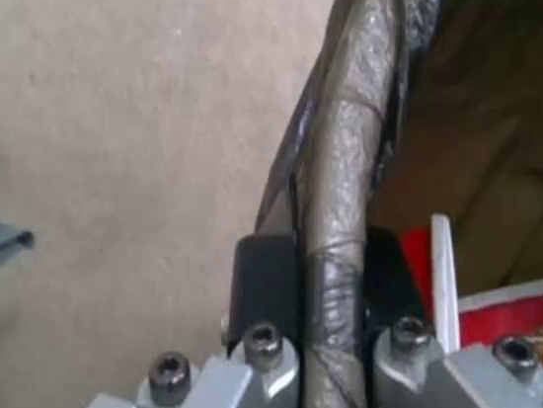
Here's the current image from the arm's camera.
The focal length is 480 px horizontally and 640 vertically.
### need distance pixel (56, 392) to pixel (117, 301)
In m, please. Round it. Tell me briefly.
The distance of pixel (56, 392) from pixel (117, 301) is about 0.08 m.

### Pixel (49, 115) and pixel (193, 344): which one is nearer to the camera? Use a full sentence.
Between pixel (49, 115) and pixel (193, 344), the one closer to the camera is pixel (193, 344).

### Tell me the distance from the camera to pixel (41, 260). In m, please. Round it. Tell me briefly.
Pixel (41, 260) sits 0.47 m from the camera.

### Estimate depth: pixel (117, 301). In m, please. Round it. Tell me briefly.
Pixel (117, 301) has a depth from the camera of 0.46 m.

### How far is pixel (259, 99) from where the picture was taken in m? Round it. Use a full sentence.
The estimated depth of pixel (259, 99) from the camera is 0.59 m.

